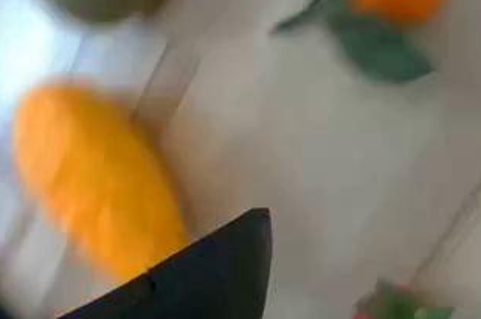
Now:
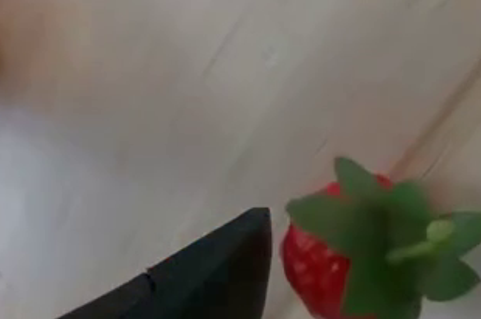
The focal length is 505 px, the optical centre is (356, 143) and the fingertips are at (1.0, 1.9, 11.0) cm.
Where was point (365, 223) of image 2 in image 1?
[390, 313]
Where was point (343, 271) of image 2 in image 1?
out of view
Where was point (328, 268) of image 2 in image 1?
out of view
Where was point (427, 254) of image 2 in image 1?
out of view
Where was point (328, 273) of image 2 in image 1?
out of view
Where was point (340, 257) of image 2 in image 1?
out of view
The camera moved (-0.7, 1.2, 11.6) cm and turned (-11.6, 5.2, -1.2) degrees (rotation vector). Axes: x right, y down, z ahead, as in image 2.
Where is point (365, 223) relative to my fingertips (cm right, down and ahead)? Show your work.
Match in image 1: (390, 313)
Lens distortion: small, but there's too little parallax to triangulate reliably
Depth ~ 9.6 cm
Right of the camera = (x - centre x) * depth / focal length = (365 - 356) * 9.6 / 505 = 0.2 cm
Down from the camera = (y - centre y) * depth / focal length = (223 - 143) * 9.6 / 505 = 1.5 cm
Offset = (right, down, depth) - fingertips = (0.2, 1.5, 9.6) - (1.0, 1.9, 11.0) = (-0.8, -0.4, -1.4) cm
Is that point where the fingertips would close? yes
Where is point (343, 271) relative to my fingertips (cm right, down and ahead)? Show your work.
Match in image 1: out of view, so can't triangulate
Depth ~ 9.7 cm
Right of the camera = (x - centre x) * depth / focal length = (343 - 356) * 9.7 / 505 = -0.2 cm
Down from the camera = (y - centre y) * depth / focal length = (271 - 143) * 9.7 / 505 = 2.5 cm
Offset = (right, down, depth) - fingertips = (-0.2, 2.5, 9.7) - (1.0, 1.9, 11.0) = (-1.2, 0.6, -1.3) cm
Is that point where the fingertips would close? yes
